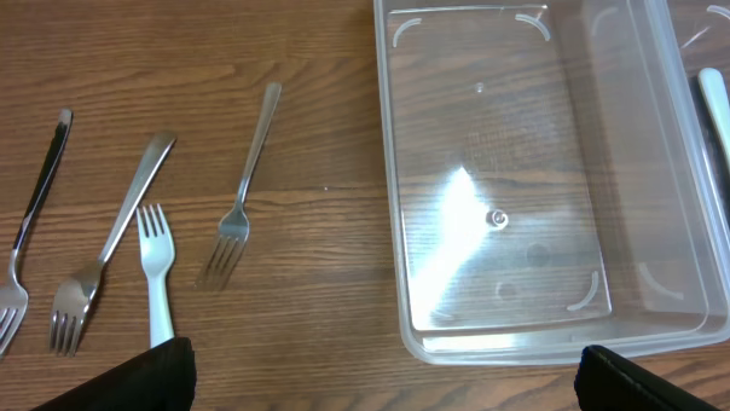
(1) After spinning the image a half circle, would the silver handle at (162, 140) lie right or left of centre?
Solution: right
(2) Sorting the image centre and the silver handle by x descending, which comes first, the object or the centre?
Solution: the centre
